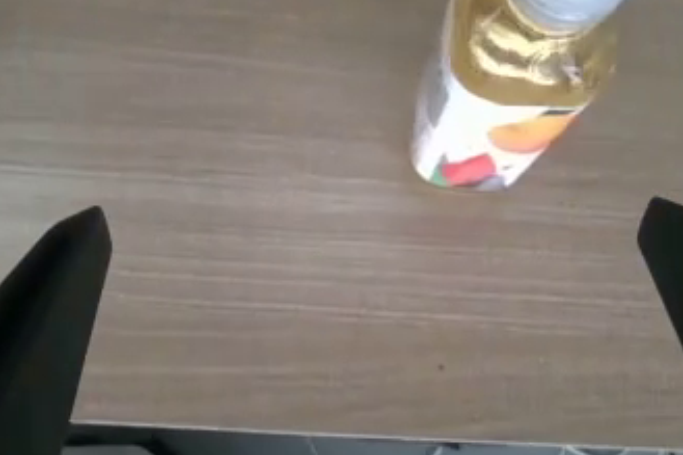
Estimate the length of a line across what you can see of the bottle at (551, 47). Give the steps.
Real span ≈ 6.9 cm
Edge pixels: (446, 12), (613, 69)
Span in pixels = √((613 - 446)² + (69 - 12)²) = 176 px
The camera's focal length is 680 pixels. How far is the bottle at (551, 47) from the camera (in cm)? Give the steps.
Distance = focal length · real span / span in pixels = 680 · 6.9 / 176 = 26.7 cm
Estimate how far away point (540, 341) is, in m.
0.371
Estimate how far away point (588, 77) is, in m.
0.263
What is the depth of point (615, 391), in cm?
36.4
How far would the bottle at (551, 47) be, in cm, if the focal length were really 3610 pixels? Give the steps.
Distance = focal length · real span / span in pixels = 3610 · 6.9 / 176 = 141.5 cm
